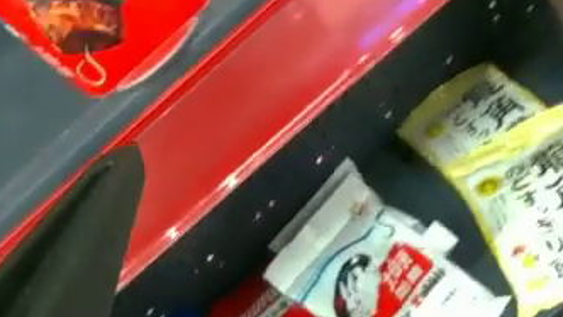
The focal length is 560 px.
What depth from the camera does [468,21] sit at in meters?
0.635

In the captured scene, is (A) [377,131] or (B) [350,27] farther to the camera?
(A) [377,131]

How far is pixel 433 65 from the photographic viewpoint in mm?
647

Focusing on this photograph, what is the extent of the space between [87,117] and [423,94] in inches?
20.26

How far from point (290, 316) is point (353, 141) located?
213 millimetres

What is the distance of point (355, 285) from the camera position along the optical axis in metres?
0.539

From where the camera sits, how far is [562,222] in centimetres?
48.5

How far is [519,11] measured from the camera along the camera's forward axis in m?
0.651

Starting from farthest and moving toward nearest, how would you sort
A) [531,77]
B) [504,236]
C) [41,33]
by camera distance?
[531,77]
[504,236]
[41,33]

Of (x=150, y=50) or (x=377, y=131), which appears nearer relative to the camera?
(x=150, y=50)

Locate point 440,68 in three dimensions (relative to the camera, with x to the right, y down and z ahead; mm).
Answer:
(186, -104, 651)

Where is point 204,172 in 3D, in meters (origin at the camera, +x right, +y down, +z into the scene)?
(-0.027, 0.005, 0.200)

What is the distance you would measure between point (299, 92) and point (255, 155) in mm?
27

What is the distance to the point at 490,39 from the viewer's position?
25.87 inches

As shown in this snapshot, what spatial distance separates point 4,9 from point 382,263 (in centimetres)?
42.5

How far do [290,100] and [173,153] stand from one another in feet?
0.146

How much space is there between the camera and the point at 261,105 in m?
0.198

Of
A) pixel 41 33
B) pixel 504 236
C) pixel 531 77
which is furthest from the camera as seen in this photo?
pixel 531 77

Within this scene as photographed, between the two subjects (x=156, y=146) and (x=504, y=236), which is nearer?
(x=156, y=146)

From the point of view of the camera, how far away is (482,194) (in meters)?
0.547

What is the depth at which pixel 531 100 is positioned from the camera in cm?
58.0

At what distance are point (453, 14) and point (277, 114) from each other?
1.603ft

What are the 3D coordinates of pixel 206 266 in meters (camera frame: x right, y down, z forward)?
(-0.087, 0.128, 0.659)
